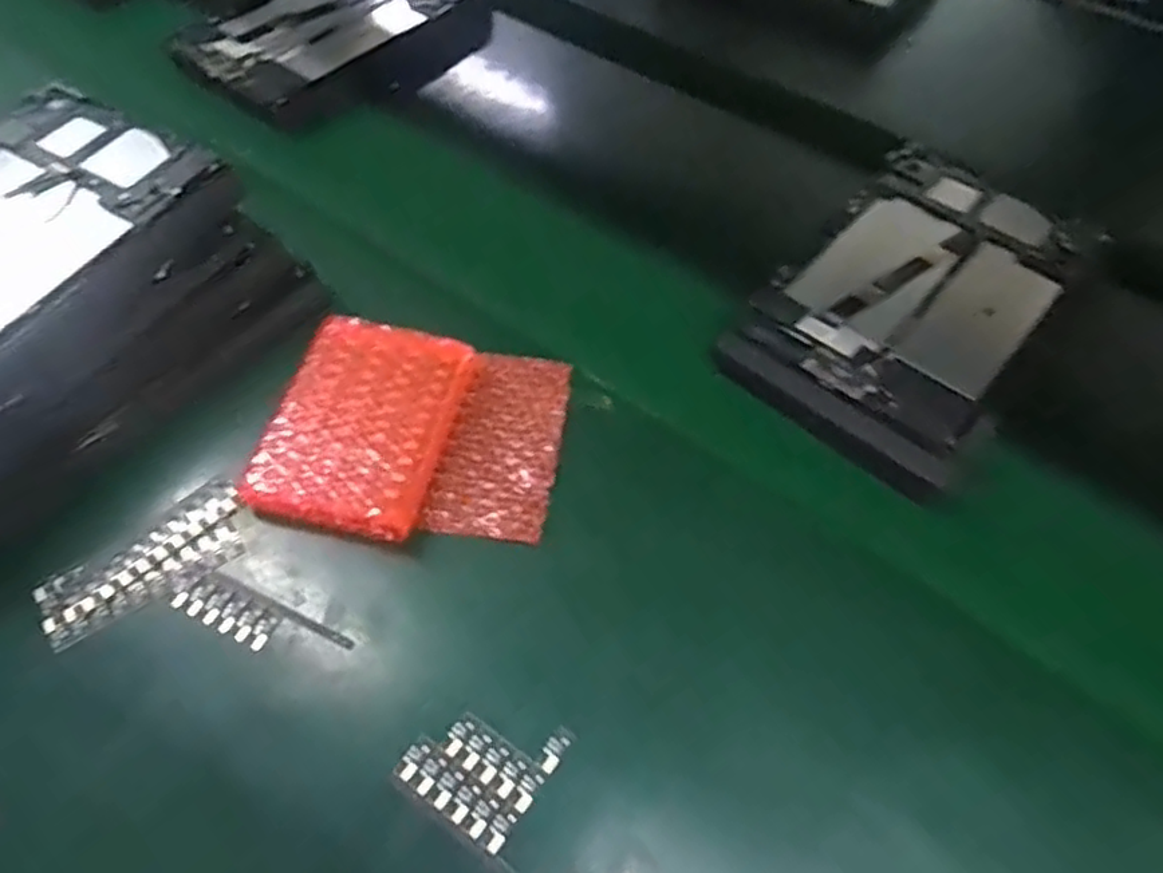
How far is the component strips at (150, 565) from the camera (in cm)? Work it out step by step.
Endpoints: (42, 627), (239, 508)
Real span ≈ 11.9 cm
Span in the image = √((239 - 42)² + (627 - 508)²) = 230 px
Focal length ≈ 800 px
Depth = focal length × real span / span in the image = 800 × 11.9 / 230 = 41.4 cm
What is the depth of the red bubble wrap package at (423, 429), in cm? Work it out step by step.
Endpoints: (274, 412), (556, 473)
Real span ≈ 16.0 cm
Span in the image = √((556 - 274)² + (473 - 412)²) = 289 px
Depth = focal length × real span / span in the image = 800 × 16.0 / 289 = 44.3 cm
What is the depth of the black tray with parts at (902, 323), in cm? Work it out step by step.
Endpoints: (982, 180), (817, 438)
Real span ≈ 19.3 cm
Span in the image = √((982 - 817)² + (438 - 180)²) = 306 px
Depth = focal length × real span / span in the image = 800 × 19.3 / 306 = 50.5 cm
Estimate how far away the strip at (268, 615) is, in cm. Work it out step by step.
Endpoints: (198, 576), (347, 651)
Real span ≈ 8.4 cm
Span in the image = √((347 - 198)² + (651 - 576)²) = 167 px
Depth = focal length × real span / span in the image = 800 × 8.4 / 167 = 40.2 cm
